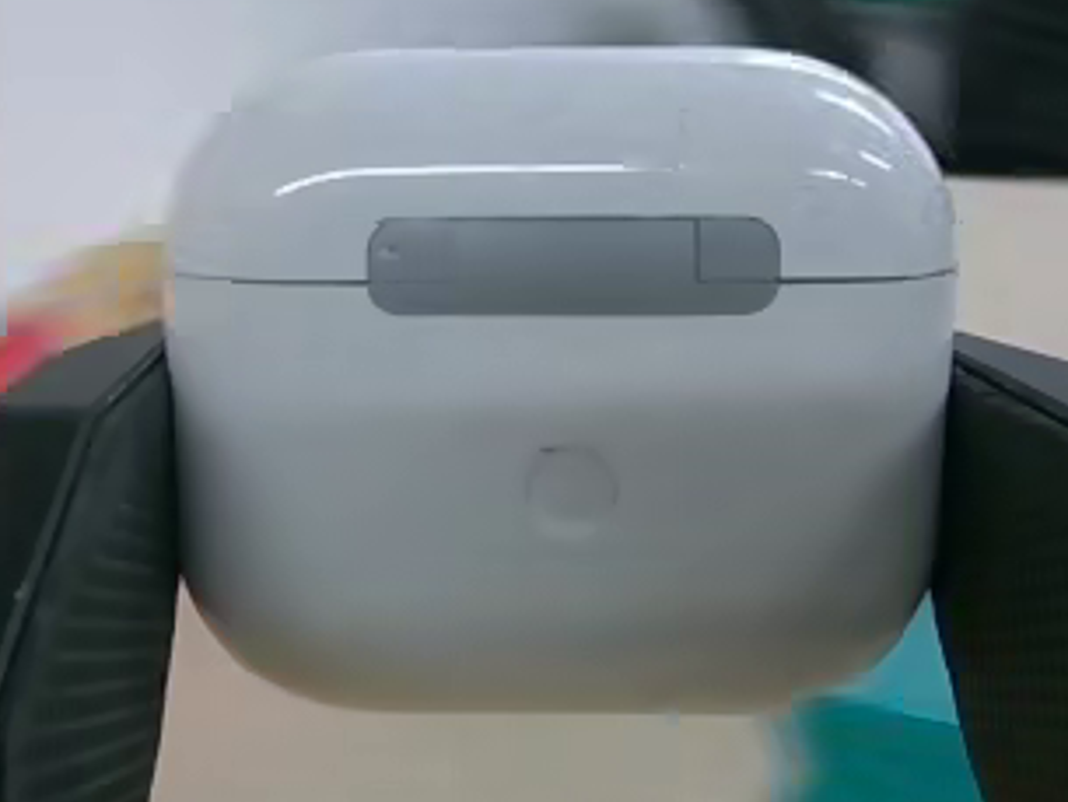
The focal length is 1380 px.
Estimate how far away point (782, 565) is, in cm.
8.7
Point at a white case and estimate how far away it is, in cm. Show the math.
Position in the image: (544, 439)
Edges: (176, 379), (947, 379)
Apparent span = 947 - 176 = 771 px
Physical span ≈ 4.9 cm
Depth = focal length · physical span / apparent span = 1380 · 4.9 / 771 = 8.8 cm
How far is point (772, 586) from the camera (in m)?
0.087
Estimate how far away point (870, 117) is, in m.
0.085
